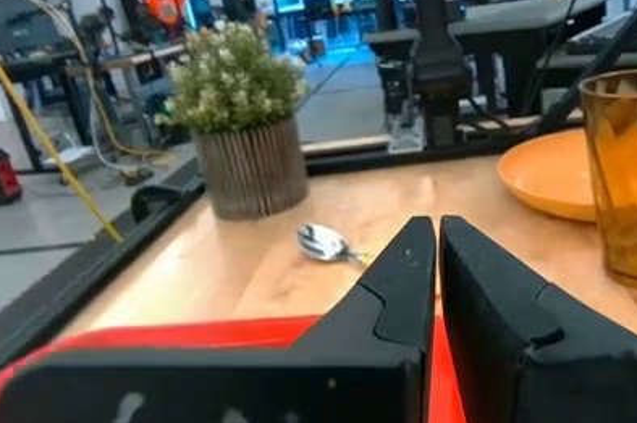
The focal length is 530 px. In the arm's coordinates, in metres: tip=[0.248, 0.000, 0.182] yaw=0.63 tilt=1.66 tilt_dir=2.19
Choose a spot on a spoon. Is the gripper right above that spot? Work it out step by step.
Spoon: at (325, 246)
Going straight down, the gripper lands: below the picture
Gap right in the picture ≈ -0.108 m
Gap up in the picture ≈ 0.390 m
Picture right, in the arm's axes = (cos(yaw), sin(yaw)) = (cos(0.63), sin(0.63)) = (0.808, 0.589)
Picture up, in the arm's axes = (-sin(yaw), cos(yaw)) = (-0.589, 0.808)
Move = gap right * picture right + gap up * picture up = -0.108 * (0.808, 0.589) + 0.390 * (-0.589, 0.808) = (-0.317, 0.252) m
Target = tip + move = (0.248, 0.000) + (-0.317, 0.252) = (-0.069, 0.252) m
Length of the move = sqrt((-0.317)^2 + 0.252^2) = 0.405 m
Lined up (within 0.02 m)? 0.405 >= 0.02, so no
